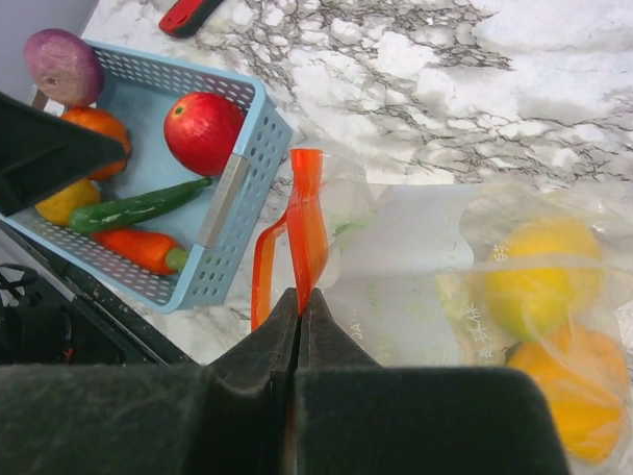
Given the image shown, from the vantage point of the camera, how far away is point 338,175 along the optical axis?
380 mm

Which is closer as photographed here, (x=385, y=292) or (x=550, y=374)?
(x=550, y=374)

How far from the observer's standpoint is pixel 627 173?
0.299 metres

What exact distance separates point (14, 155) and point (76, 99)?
226mm

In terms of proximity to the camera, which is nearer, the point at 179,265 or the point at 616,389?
the point at 616,389

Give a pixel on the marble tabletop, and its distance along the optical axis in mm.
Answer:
(568, 85), 326 mm

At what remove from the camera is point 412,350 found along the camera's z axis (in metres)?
0.318

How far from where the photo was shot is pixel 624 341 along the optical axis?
0.282m

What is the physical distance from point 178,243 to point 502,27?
0.369 metres

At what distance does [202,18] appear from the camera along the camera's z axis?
1.583 feet

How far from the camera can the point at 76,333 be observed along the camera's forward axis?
0.466 meters

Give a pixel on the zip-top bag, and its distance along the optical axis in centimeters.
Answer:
(423, 294), 32.4 centimeters

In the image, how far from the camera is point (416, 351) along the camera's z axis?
31.6 cm

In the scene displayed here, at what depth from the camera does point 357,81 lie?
0.397m

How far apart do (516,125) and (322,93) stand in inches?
7.25

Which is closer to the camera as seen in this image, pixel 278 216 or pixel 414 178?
pixel 414 178

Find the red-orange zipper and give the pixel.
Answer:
[304,216]

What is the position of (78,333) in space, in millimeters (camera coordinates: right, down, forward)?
(-272, 110, 465)

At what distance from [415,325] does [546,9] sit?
28.8cm

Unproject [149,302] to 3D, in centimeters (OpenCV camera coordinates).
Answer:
(-13.8, 5.4, 33.8)
